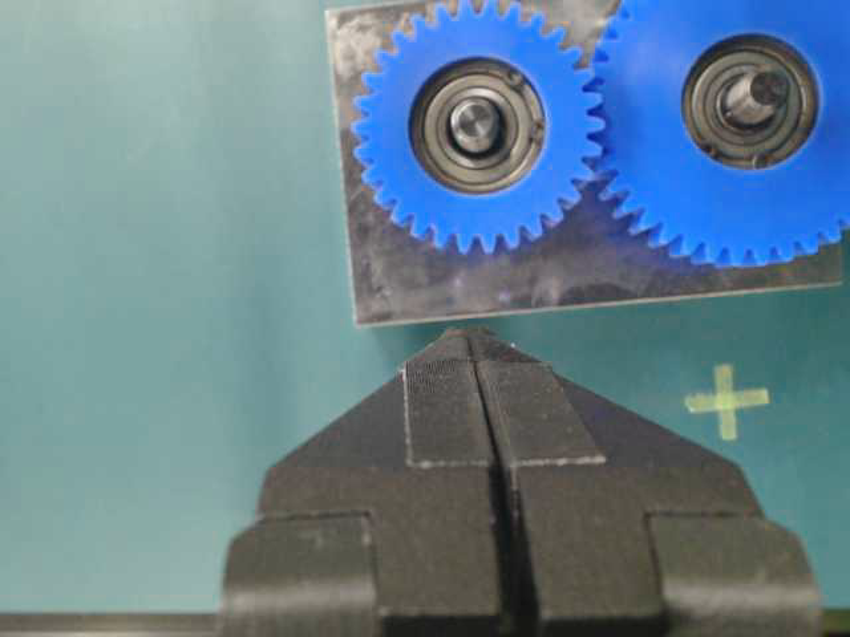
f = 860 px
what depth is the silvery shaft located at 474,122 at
The silvery shaft located at 474,122 sits about 20.7 cm away.
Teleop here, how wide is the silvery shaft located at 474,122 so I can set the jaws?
I'd say 1.2 cm.
